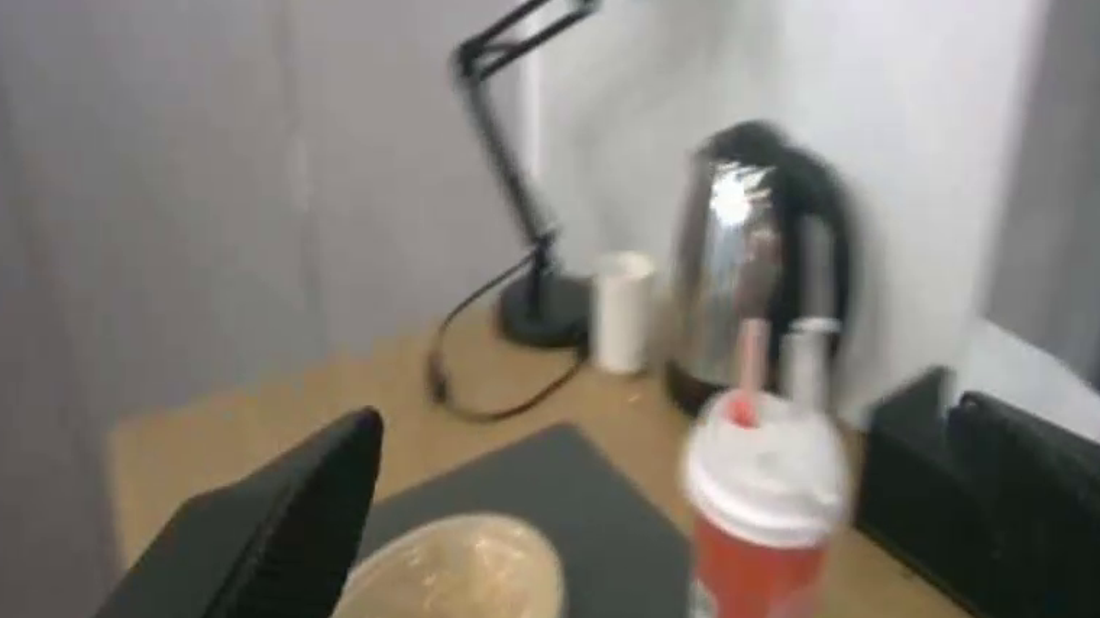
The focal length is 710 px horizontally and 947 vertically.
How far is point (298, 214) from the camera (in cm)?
116.9
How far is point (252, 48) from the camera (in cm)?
106.4
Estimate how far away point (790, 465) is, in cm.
37.1
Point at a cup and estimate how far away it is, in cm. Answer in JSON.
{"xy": [621, 291], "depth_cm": 81.1}
